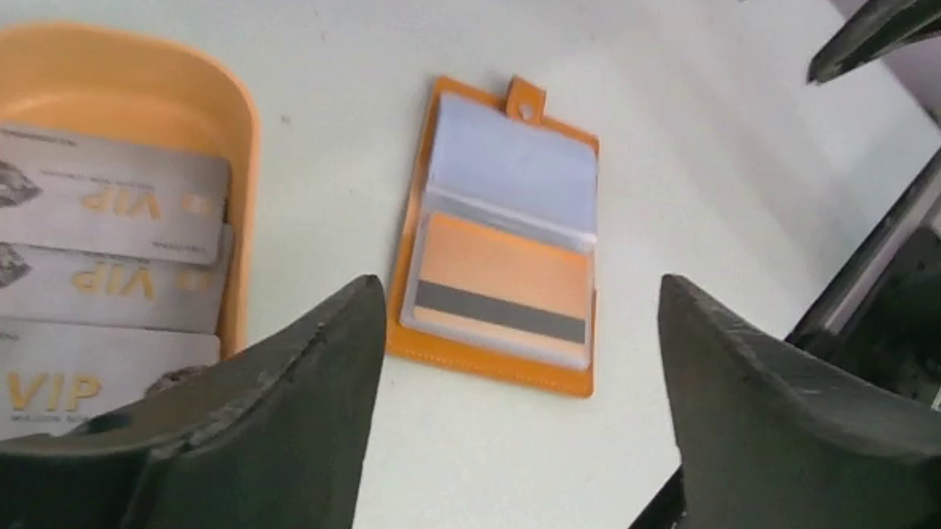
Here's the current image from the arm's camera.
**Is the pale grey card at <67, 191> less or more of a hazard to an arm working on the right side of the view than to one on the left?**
less

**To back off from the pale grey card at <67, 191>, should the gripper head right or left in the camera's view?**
right

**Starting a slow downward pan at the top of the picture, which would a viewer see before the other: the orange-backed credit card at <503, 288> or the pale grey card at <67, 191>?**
the pale grey card

